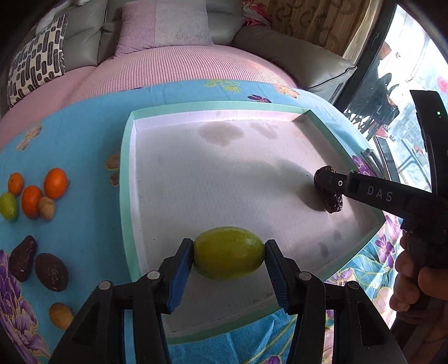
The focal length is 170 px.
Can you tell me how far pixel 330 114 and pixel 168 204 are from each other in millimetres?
435

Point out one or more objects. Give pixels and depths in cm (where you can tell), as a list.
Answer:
- tray (126, 179): 12.9 cm
- small green fruit (8, 205)

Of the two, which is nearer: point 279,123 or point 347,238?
point 347,238

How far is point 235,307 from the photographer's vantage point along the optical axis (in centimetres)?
11.8

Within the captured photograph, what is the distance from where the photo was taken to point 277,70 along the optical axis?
45.9cm

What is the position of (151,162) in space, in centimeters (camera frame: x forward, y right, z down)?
(17.1, -8.2, -3.8)

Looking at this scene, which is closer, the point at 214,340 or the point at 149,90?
the point at 214,340

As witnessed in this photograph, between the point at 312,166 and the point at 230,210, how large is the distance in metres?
0.142

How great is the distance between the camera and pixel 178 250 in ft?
0.319

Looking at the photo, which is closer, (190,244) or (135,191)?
(190,244)

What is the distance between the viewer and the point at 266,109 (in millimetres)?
239

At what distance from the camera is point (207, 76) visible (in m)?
0.350

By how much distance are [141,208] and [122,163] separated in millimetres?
45

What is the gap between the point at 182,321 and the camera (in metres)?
0.104

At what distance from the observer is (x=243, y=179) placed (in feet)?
0.597

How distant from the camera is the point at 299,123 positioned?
27.6cm

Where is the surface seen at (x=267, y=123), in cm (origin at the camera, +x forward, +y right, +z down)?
(24.9, 6.4, -11.6)

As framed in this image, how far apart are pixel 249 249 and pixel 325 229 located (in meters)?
0.119
